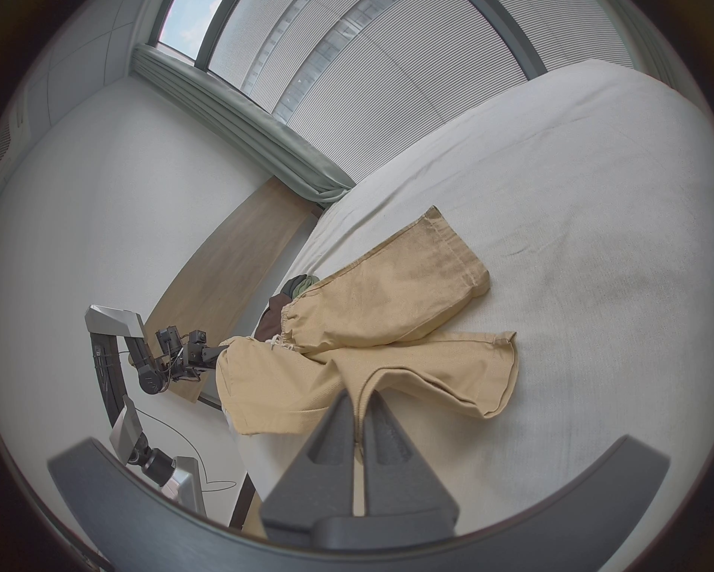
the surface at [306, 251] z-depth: 1.011 m
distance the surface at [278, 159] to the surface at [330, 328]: 1.306 m
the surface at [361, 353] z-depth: 0.271 m
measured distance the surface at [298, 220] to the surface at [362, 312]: 1.164 m
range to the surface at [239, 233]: 1.017 m
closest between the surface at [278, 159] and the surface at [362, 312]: The surface at [362, 312]
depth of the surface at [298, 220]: 1.288 m
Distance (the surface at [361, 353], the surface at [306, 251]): 0.839 m
